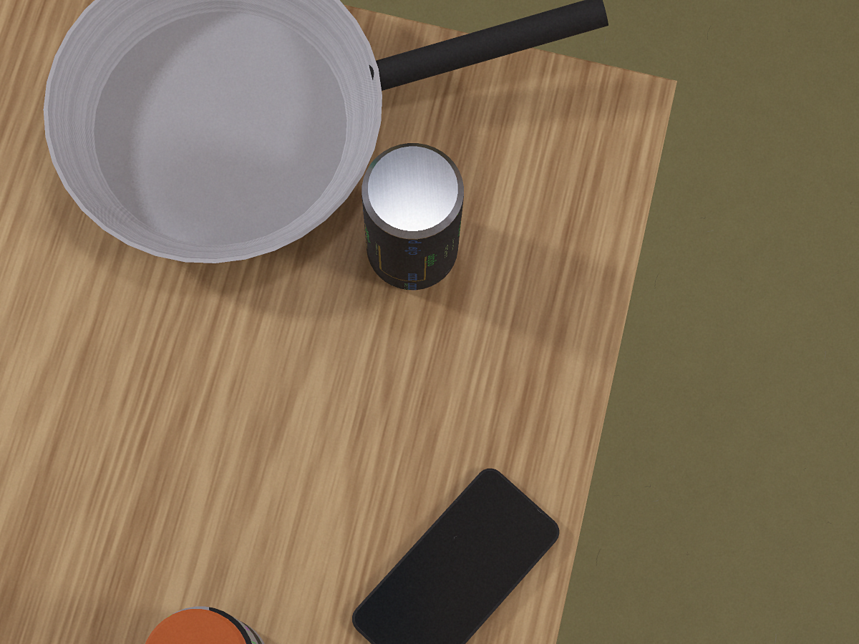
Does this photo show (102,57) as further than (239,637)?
Yes

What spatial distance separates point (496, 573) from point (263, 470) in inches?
6.90

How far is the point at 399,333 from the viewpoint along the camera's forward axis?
3.333 ft

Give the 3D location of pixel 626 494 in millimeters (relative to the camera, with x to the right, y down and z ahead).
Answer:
(268, 234, 1940)

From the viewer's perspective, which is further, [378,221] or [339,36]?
[339,36]

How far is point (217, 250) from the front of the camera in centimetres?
101.0

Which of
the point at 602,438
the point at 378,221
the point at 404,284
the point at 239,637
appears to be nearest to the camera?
the point at 239,637

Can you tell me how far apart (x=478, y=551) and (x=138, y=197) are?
354mm

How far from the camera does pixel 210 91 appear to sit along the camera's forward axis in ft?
3.475

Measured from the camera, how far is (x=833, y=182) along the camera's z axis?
2066 mm

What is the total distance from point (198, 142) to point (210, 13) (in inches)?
4.10

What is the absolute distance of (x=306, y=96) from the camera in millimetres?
1059

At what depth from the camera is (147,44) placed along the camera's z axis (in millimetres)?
1069

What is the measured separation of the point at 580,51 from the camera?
2115 mm

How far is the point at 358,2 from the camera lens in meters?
2.132

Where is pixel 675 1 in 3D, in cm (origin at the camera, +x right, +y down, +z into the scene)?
(36.9, -48.1, 214.0)

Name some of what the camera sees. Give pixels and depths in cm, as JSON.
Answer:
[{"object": "can", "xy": [412, 215], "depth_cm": 91.0}, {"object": "phone", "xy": [459, 567], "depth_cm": 96.4}]

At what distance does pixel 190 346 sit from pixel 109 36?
0.789ft
